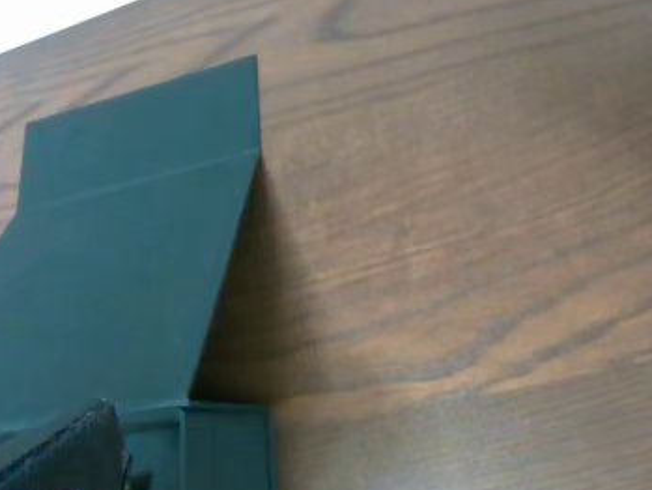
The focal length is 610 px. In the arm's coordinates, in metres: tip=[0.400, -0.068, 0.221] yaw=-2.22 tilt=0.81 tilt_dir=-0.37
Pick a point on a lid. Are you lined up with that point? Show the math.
Lid: at (79, 318)
Spot straight below the gripper: (535, 444)
Offset right in the image ≈ -0.237 m
Offset up in the image ≈ 0.062 m
Image right, in the arm's axes = (cos(yaw), sin(yaw)) = (cos(-2.22), sin(-2.22)) = (-0.605, -0.797)
Image up, in the arm's axes = (-sin(yaw), cos(yaw)) = (0.797, -0.605)
Move = offset right × image right + offset up × image up = -0.237 × (-0.605, -0.797) + 0.062 × (0.797, -0.605) = (0.193, 0.151) m
Target = tip + move = (0.400, -0.068) + (0.193, 0.151) = (0.593, 0.083) m
Length of the move = √(0.193² + 0.151²) = 0.245 m
Lined up (within 0.02 m)? 0.245 ≥ 0.02, so no
